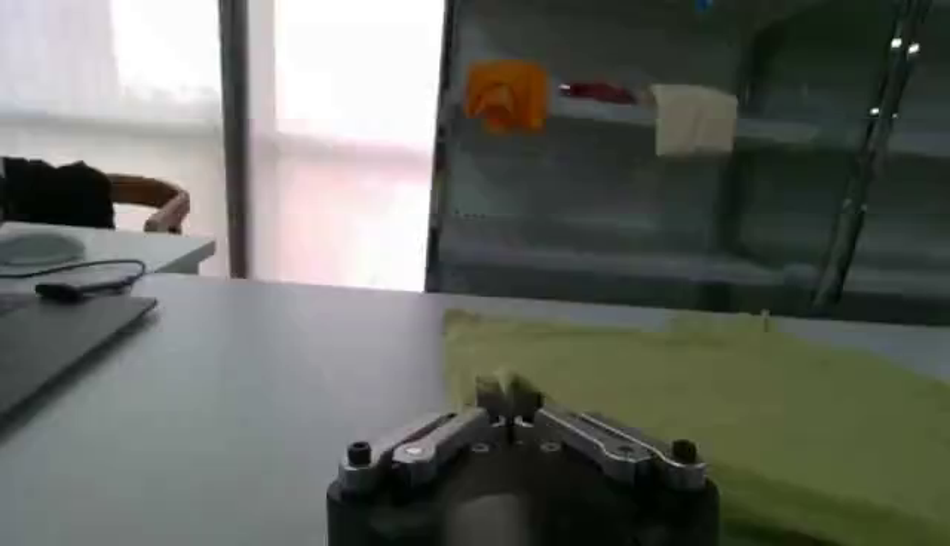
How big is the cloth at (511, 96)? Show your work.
Actual span ≈ 17.9 cm
Edges: (466, 96), (546, 96)
Apparent span = 546 − 466 = 80 px
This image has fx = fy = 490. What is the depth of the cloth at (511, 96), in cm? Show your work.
Distance = focal length × actual span ÷ apparent span = 490 × 17.9 ÷ 80 = 109.6 cm
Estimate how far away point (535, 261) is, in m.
1.183
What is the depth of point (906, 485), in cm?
34.1
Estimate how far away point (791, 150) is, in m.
1.408
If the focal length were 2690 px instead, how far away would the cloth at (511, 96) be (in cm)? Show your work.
Distance = focal length × actual span ÷ apparent span = 2690 × 17.9 ÷ 80 = 601.9 cm
